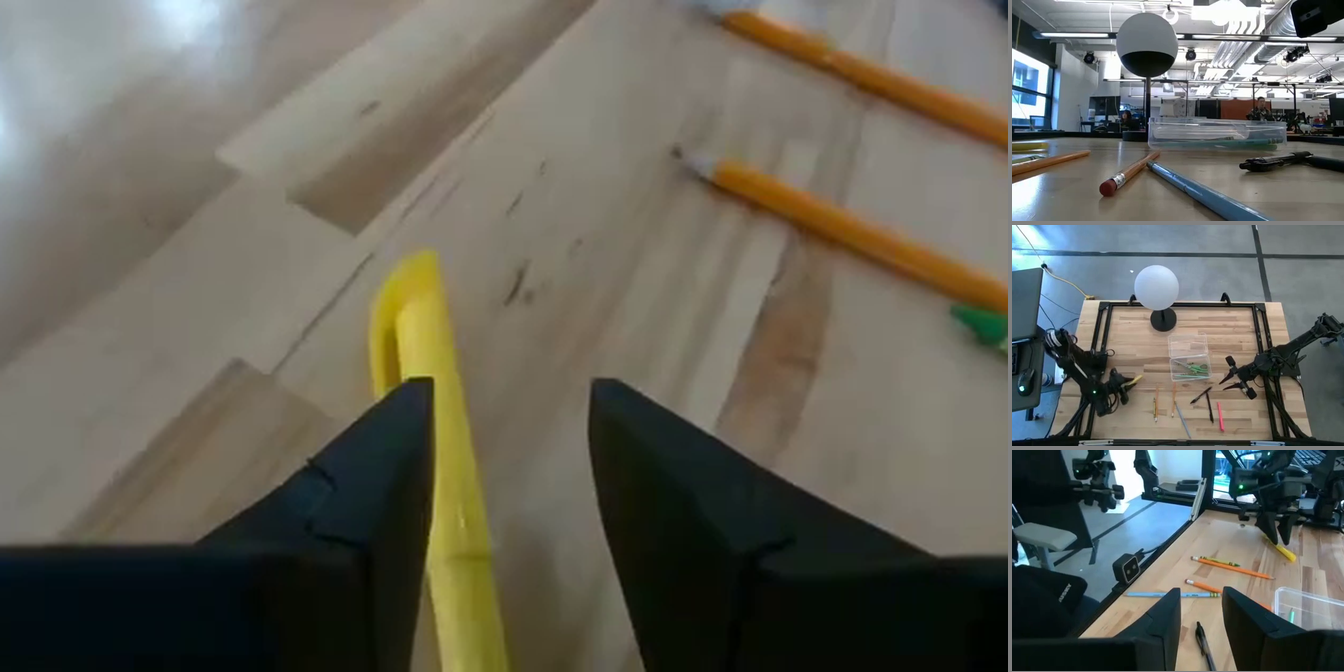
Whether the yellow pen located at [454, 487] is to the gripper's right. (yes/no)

no

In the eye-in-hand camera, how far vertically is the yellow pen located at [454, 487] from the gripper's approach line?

Measured in the wrist cam image, the yellow pen located at [454, 487]'s vertical distance from the end effector's aim line is 1.7 cm down.

